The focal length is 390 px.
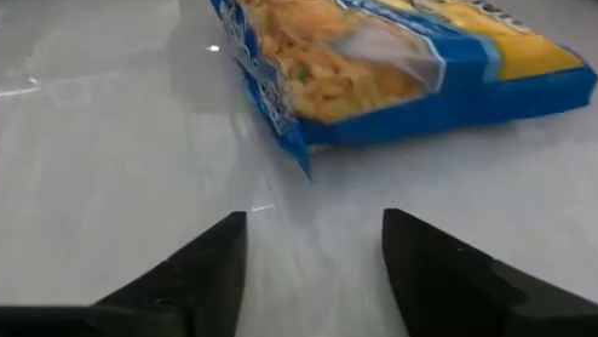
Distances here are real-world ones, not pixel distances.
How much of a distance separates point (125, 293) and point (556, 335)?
0.060 metres

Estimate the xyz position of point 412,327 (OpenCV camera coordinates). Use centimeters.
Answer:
(2.5, 3.6, 9.0)

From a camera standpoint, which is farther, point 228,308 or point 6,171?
point 6,171

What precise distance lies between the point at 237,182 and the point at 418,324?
0.220 ft

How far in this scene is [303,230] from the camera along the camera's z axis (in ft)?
0.382

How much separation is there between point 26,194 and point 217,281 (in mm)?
82

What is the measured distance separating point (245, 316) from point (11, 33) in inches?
7.46

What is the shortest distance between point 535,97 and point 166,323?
0.132 m

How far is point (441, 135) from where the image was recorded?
138 millimetres

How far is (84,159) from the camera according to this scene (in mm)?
129

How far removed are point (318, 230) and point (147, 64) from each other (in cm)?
10.6

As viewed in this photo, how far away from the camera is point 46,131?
0.441ft

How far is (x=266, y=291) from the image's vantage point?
0.345 ft

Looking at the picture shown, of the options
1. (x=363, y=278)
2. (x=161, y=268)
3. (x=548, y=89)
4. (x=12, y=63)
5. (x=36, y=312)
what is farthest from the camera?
(x=12, y=63)

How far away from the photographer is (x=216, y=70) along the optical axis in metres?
0.159

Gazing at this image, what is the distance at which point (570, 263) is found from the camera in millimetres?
101

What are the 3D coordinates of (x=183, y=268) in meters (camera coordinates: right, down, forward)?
(-0.021, 0.018, 0.070)

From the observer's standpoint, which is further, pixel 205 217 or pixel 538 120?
pixel 538 120

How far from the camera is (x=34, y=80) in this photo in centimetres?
15.6

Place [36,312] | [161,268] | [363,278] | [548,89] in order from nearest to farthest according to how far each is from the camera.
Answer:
[36,312] → [161,268] → [363,278] → [548,89]

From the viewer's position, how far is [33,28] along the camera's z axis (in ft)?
0.620

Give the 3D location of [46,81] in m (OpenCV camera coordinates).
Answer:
(-0.105, -0.036, 0.155)

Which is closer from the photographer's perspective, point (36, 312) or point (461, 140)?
point (36, 312)
